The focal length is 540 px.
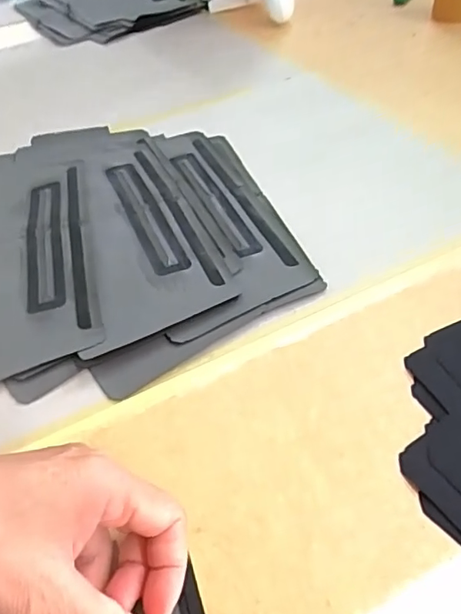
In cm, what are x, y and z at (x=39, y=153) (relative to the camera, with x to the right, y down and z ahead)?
(-19.6, -15.8, 54.5)

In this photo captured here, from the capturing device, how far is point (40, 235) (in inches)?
17.37

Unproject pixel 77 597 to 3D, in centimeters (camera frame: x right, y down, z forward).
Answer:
(-6.0, 11.3, 21.0)

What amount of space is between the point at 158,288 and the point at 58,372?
9.4cm

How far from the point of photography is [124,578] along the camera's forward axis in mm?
243

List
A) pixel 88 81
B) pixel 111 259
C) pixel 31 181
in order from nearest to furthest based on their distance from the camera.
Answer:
pixel 111 259, pixel 31 181, pixel 88 81

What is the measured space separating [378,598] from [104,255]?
0.296 metres

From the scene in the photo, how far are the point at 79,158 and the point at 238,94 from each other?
20.2 cm

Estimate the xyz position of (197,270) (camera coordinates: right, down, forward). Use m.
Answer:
(-0.025, -0.028, 0.405)

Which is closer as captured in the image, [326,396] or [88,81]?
[326,396]

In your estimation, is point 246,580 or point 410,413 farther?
point 410,413

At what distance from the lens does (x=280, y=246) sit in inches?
16.46

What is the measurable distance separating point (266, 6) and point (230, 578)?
76.5 centimetres

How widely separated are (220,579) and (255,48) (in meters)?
0.649

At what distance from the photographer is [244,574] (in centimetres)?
25.7

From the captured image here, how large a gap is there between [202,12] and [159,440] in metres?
0.729

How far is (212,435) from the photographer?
310 millimetres

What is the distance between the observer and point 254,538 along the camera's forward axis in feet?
0.878

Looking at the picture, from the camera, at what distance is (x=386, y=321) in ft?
1.183

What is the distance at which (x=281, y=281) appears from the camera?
0.391 m

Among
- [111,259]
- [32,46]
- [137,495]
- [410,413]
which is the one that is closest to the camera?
[137,495]

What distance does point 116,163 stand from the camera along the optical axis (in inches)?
20.72

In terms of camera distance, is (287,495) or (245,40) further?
(245,40)
